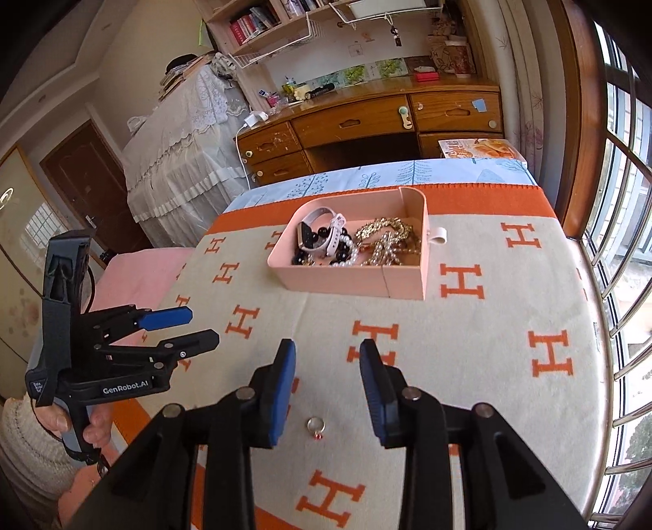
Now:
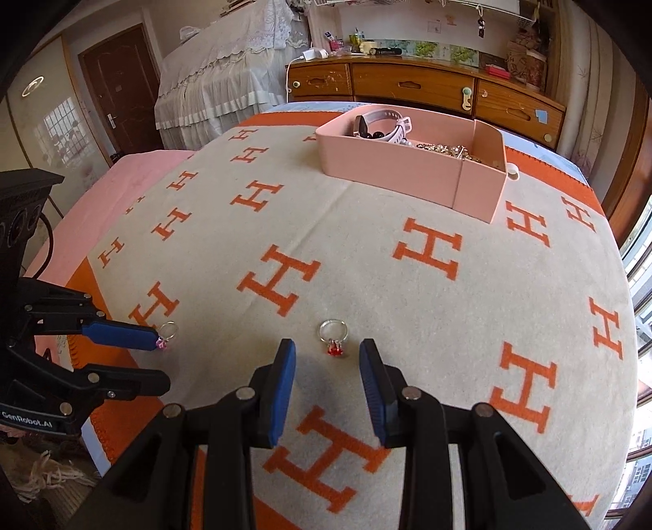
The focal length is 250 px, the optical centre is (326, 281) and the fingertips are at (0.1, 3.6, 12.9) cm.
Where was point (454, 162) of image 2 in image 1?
[376, 270]
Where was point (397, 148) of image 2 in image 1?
[330, 270]
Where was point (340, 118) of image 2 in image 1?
[286, 231]
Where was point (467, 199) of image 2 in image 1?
[398, 289]
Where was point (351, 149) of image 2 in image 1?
[298, 273]
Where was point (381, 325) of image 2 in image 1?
[344, 416]
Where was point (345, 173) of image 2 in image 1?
[302, 286]
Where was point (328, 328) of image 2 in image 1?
[312, 423]
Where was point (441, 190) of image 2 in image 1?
[376, 288]
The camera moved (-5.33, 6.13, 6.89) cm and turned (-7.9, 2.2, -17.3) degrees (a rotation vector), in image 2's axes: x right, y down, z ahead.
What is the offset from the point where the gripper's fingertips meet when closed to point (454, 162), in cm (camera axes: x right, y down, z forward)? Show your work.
Match in image 1: (376, 270)
Lens distortion: too large to triangulate
Estimated depth ≈ 15.3 cm
Right of the camera ≈ 9.5 cm
Down from the camera ≈ -8.9 cm
Offset = (right, down, depth) - fingertips = (9.5, -8.9, 15.3) - (0.1, 3.6, 12.9) = (9.4, -12.5, 2.4) cm
Between the fingers? no
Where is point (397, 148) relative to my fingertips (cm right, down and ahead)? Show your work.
Match in image 1: (330, 270)
Lens distortion: too large to triangulate
Estimated depth ≈ 17.2 cm
Right of the camera ≈ 5.6 cm
Down from the camera ≈ -10.5 cm
Offset = (right, down, depth) - fingertips = (5.6, -10.5, 17.2) - (0.1, 3.6, 12.9) = (5.5, -14.1, 4.3) cm
Between the fingers? no
